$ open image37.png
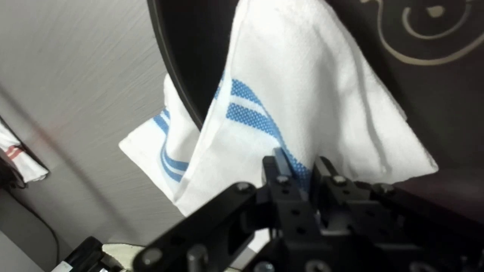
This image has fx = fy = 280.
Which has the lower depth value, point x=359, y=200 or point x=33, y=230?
Looking at point x=359, y=200 and point x=33, y=230, what sits nearer the lens is point x=359, y=200.
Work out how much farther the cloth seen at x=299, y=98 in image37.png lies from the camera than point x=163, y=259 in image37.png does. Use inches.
Compared with point x=163, y=259 in image37.png, the cloth seen at x=299, y=98 in image37.png is farther from the lens by 2.4 inches.
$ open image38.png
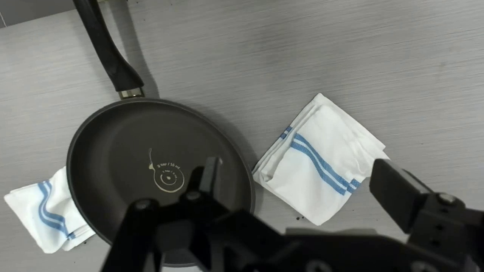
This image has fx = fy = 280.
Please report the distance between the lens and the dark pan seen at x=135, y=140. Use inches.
The dark pan seen at x=135, y=140 sits 19.0 inches from the camera.
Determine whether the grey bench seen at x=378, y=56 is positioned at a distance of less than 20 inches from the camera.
yes
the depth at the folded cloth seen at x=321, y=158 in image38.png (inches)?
From the lens, the folded cloth seen at x=321, y=158 in image38.png is about 17.1 inches away.
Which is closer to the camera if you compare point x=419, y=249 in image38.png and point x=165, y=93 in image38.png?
In the comparison between point x=419, y=249 in image38.png and point x=165, y=93 in image38.png, the closer to the camera is point x=419, y=249 in image38.png.
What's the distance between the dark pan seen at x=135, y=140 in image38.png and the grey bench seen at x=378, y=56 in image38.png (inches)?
distance from the dark pan seen at x=135, y=140 in image38.png to the grey bench seen at x=378, y=56 in image38.png is roughly 16.0 inches
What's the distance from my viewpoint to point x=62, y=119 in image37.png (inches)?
Point x=62, y=119 in image37.png lies at roughly 19.1 inches from the camera.
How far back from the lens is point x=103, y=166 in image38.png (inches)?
The camera's distance to point x=103, y=166 in image38.png comes out to 20.1 inches.
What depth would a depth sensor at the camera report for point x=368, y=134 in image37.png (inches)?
The estimated depth of point x=368, y=134 in image37.png from the camera is 6.4 inches.
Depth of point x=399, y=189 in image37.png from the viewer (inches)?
From where the picture was taken, point x=399, y=189 in image37.png is about 4.8 inches away.
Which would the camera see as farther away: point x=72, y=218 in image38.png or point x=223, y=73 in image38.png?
Of the pair point x=72, y=218 in image38.png and point x=223, y=73 in image38.png, the one farther out is point x=72, y=218 in image38.png.
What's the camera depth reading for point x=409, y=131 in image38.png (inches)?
Relative to the camera, point x=409, y=131 in image38.png sits at a depth of 16.6 inches.
